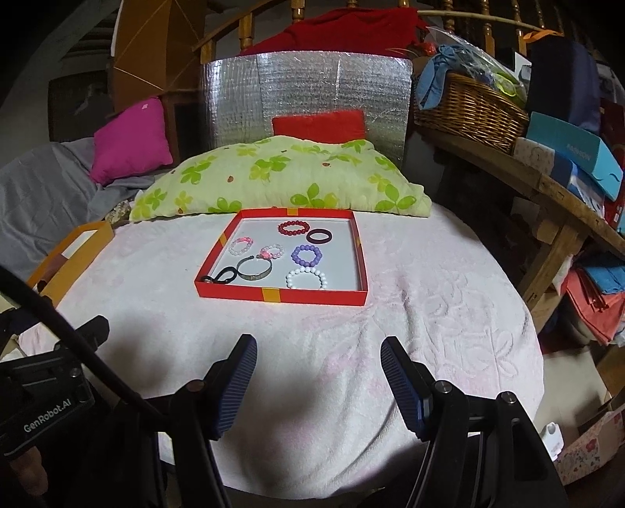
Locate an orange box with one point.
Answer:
(70,254)

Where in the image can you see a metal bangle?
[255, 268]

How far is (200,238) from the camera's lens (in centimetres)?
50.4

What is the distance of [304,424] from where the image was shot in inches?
9.05

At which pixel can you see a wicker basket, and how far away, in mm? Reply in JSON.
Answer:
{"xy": [468, 109], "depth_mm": 496}

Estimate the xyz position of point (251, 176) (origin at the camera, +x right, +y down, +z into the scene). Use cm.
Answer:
(-17.1, -26.1, 57.8)

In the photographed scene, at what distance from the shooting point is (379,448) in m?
0.21

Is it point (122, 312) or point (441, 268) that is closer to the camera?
point (122, 312)

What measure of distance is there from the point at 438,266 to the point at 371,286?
0.17m

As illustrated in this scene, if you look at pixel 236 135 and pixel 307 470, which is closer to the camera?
pixel 307 470

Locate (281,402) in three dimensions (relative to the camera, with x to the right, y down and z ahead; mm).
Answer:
(-41, 145, 244)

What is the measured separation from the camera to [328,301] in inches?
13.73

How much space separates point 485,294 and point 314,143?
735mm

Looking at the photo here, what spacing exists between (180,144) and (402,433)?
1.29m

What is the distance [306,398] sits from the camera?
9.80 inches

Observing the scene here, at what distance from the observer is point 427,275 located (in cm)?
41.9

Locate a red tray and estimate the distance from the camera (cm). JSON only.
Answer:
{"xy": [281, 293], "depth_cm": 34.2}

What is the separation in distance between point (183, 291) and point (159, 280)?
0.07m

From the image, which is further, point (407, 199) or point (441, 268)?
point (407, 199)

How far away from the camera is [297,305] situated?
0.35 meters

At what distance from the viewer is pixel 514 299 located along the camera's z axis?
378mm
